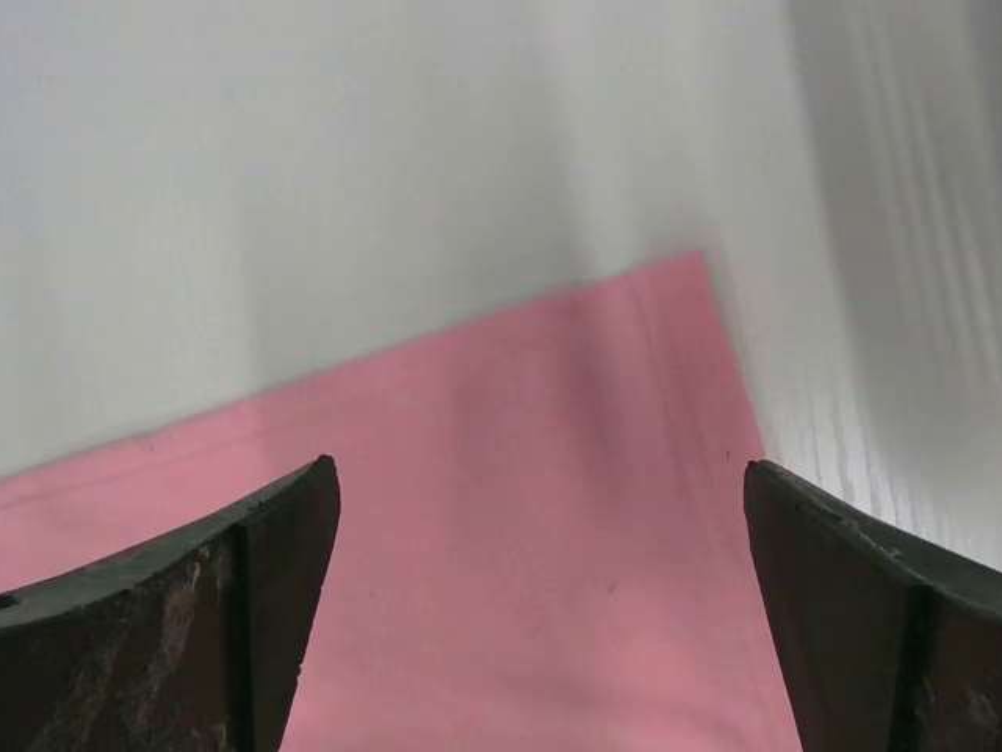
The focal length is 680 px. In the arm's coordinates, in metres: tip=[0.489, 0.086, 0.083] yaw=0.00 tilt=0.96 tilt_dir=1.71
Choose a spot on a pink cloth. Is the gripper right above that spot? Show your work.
Pink cloth: at (540, 614)
Where the gripper would land: (581, 463)
Gap right in the picture ≈ -0.013 m
Gap up in the picture ≈ -0.047 m
Picture right, in the arm's axes = (cos(yaw), sin(yaw)) = (cos(0.00), sin(0.00)) = (1.000, 0.000)
Picture up, in the arm's axes = (-sin(yaw), cos(yaw)) = (0.000, 1.000)
Move = gap right × picture right + gap up × picture up = -0.013 × (1.000, 0.000) + (-0.047) × (0.000, 1.000) = (-0.013, -0.047) m
Goal = tip + move = (0.489, 0.086) + (-0.013, -0.047) = (0.476, 0.039) m
Distance to move = √((-0.013)² + (-0.047)²) = 0.049 m
Lined up (within 0.02 m)? 0.049 ≥ 0.02, so no
